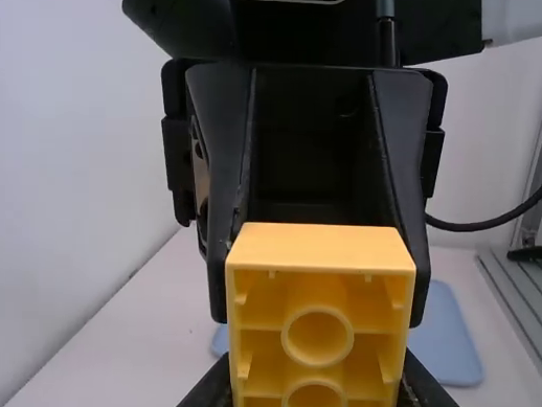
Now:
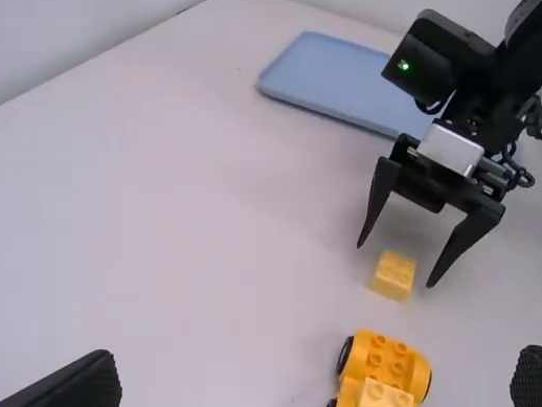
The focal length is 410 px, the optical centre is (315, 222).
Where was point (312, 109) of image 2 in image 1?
hidden
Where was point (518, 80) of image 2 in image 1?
moved
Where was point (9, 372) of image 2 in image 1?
out of view
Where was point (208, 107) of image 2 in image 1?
[164, 393]
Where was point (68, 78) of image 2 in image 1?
[16, 401]
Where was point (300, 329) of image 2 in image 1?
out of view
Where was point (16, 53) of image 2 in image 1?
out of view
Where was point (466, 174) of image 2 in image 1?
out of view
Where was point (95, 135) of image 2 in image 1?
out of view
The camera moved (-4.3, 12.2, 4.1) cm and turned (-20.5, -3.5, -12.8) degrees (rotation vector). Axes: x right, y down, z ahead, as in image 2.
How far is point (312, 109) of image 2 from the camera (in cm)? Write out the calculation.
In image 1: hidden, so can't triangulate
Estimated depth ≈ 54.5 cm
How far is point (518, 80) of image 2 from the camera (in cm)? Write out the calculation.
In image 1: it moved, so can't triangulate
Estimated depth ≈ 32.0 cm
